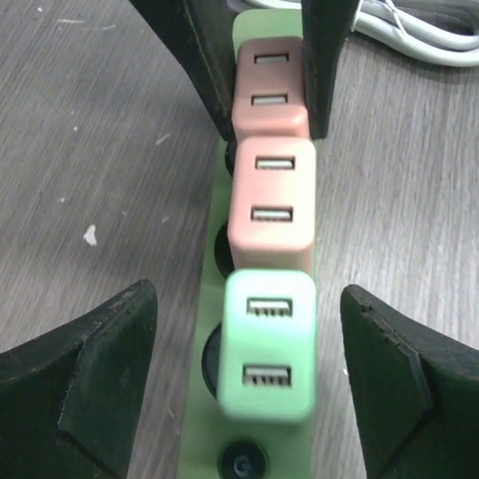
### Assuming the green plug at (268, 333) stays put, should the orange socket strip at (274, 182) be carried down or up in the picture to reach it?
down

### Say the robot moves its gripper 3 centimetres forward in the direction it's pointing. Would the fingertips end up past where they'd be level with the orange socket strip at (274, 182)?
Yes

